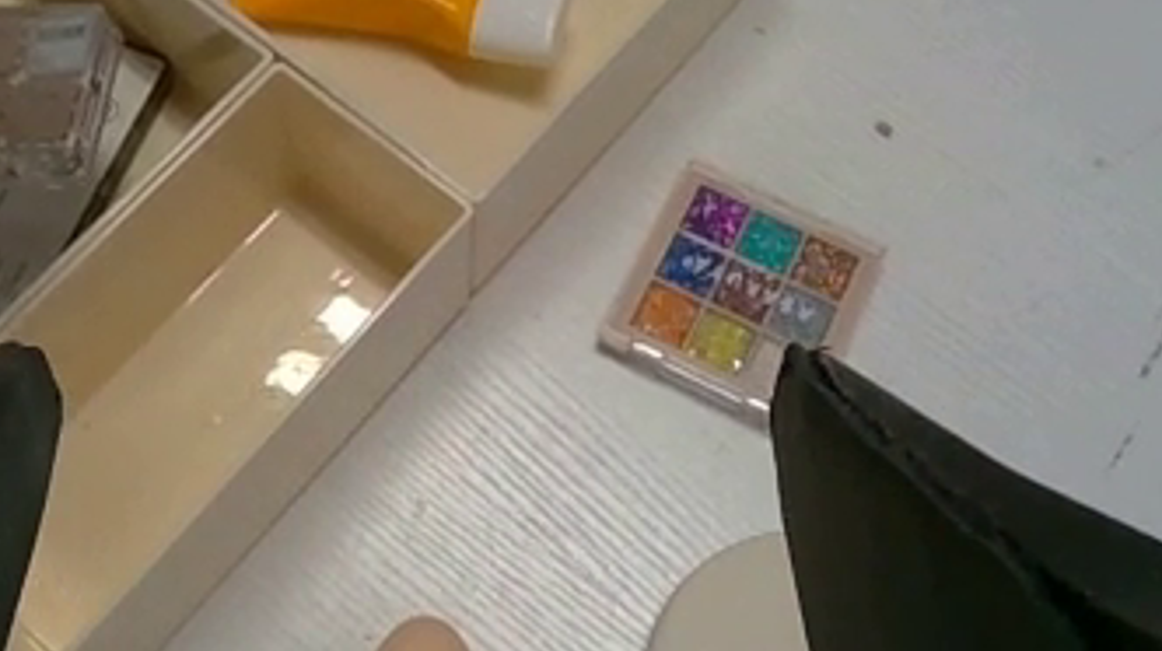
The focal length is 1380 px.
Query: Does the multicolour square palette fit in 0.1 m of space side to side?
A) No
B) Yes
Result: B
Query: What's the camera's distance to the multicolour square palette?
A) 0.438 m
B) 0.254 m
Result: A
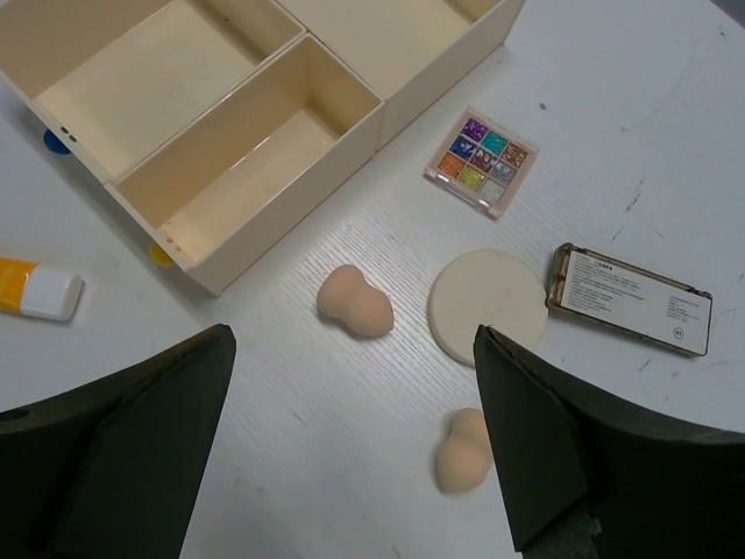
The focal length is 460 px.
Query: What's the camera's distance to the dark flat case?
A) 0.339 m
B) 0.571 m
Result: A
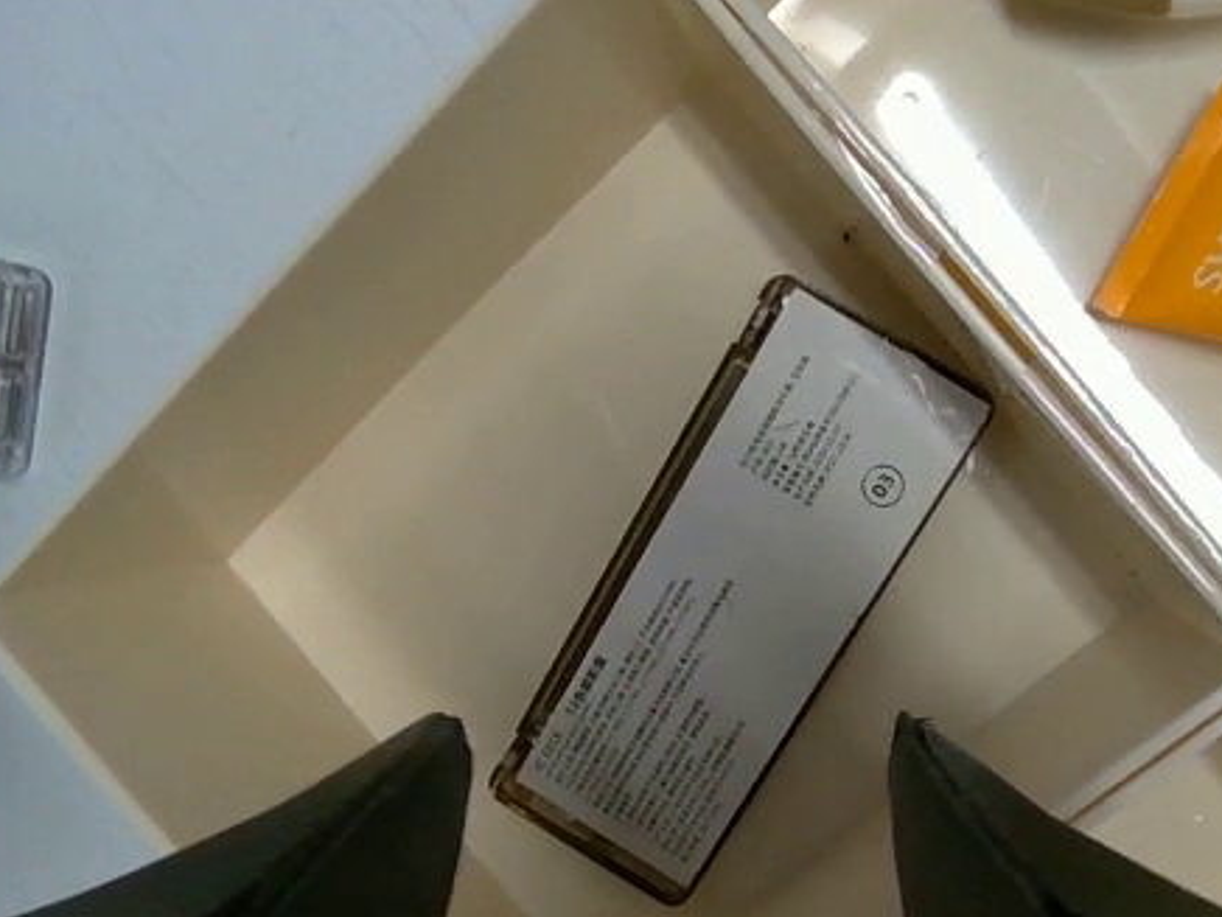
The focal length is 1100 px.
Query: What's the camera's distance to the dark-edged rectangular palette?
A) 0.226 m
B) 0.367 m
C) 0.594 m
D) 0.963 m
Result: A
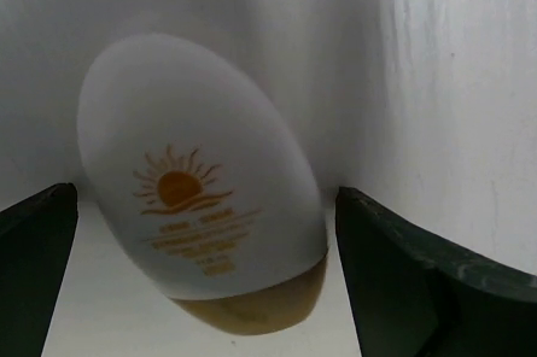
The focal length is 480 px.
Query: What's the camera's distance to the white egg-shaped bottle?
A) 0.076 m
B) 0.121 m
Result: B
